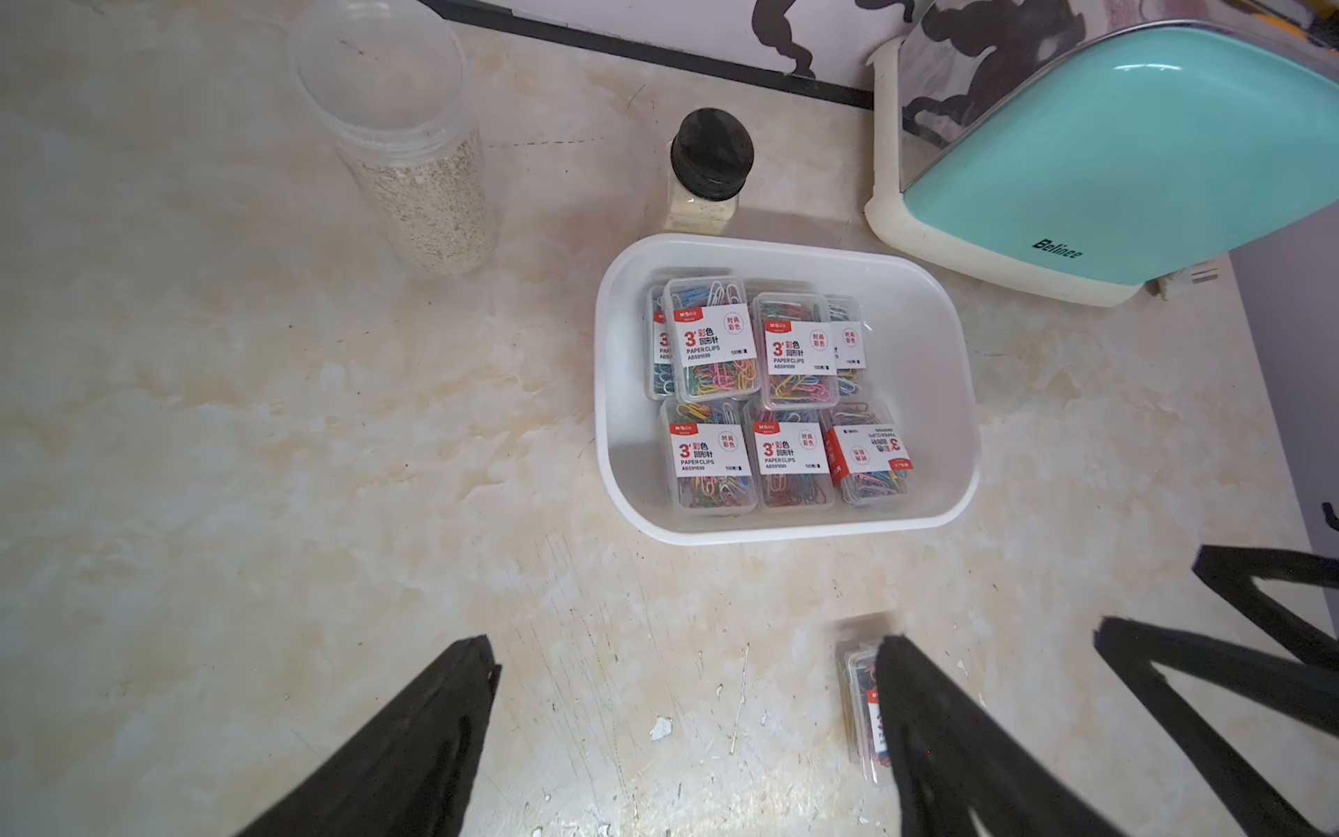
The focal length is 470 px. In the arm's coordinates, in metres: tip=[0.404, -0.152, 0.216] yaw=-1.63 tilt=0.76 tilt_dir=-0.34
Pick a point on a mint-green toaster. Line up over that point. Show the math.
Mint-green toaster: pixel (1130, 167)
Spot straight below the gripper: (589, 580)
Error right in the image ≈ 0.306 m
Error up in the image ≈ 0.228 m
Image right, in the arm's axes = (cos(yaw), sin(yaw)) = (cos(-1.63), sin(-1.63)) = (-0.059, -0.998)
Image up, in the arm's axes = (-sin(yaw), cos(yaw)) = (0.998, -0.059)
Move = error right × image right + error up × image up = 0.306 × (-0.059, -0.998) + 0.228 × (0.998, -0.059) = (0.209, -0.319) m
New position = tip + move = (0.404, -0.152) + (0.209, -0.319) = (0.613, -0.471) m
Distance to move = √(0.209² + (-0.319)²) = 0.381 m
Lined up before moving (within 0.02 m)? 0.381 ≥ 0.02, so no
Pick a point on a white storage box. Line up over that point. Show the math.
White storage box: pixel (624, 405)
Spot straight below the gripper: (589, 580)
Error right in the image ≈ 0.017 m
Error up in the image ≈ 0.100 m
Image right, in the arm's axes = (cos(yaw), sin(yaw)) = (cos(-1.63), sin(-1.63)) = (-0.059, -0.998)
Image up, in the arm's axes = (-sin(yaw), cos(yaw)) = (0.998, -0.059)
Move = error right × image right + error up × image up = 0.017 × (-0.059, -0.998) + 0.100 × (0.998, -0.059) = (0.099, -0.023) m
New position = tip + move = (0.404, -0.152) + (0.099, -0.023) = (0.503, -0.175) m
Distance to move = √(0.099² + (-0.023)²) = 0.102 m
Lined up before moving (within 0.02 m)? 0.102 ≥ 0.02, so no
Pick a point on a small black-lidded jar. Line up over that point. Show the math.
Small black-lidded jar: pixel (711, 167)
Spot straight below the gripper: (589, 580)
Error right in the image ≈ 0.043 m
Error up in the image ≈ 0.192 m
Image right, in the arm's axes = (cos(yaw), sin(yaw)) = (cos(-1.63), sin(-1.63)) = (-0.059, -0.998)
Image up, in the arm's axes = (-sin(yaw), cos(yaw)) = (0.998, -0.059)
Move = error right × image right + error up × image up = 0.043 × (-0.059, -0.998) + 0.192 × (0.998, -0.059) = (0.189, -0.054) m
New position = tip + move = (0.404, -0.152) + (0.189, -0.054) = (0.593, -0.206) m
Distance to move = √(0.189² + (-0.054)²) = 0.197 m
Lined up before moving (within 0.02 m)? 0.197 ≥ 0.02, so no
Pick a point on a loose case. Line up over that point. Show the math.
Loose case: pixel (854, 675)
Spot straight below the gripper: (589, 580)
Error right in the image ≈ 0.164 m
Error up in the image ≈ -0.055 m
Image right, in the arm's axes = (cos(yaw), sin(yaw)) = (cos(-1.63), sin(-1.63)) = (-0.059, -0.998)
Image up, in the arm's axes = (-sin(yaw), cos(yaw)) = (0.998, -0.059)
Move = error right × image right + error up × image up = 0.164 × (-0.059, -0.998) + (-0.055) × (0.998, -0.059) = (-0.065, -0.160) m
New position = tip + move = (0.404, -0.152) + (-0.065, -0.160) = (0.339, -0.312) m
Distance to move = √((-0.065)² + (-0.160)²) = 0.173 m
Lined up before moving (within 0.02 m)? 0.173 ≥ 0.02, so no
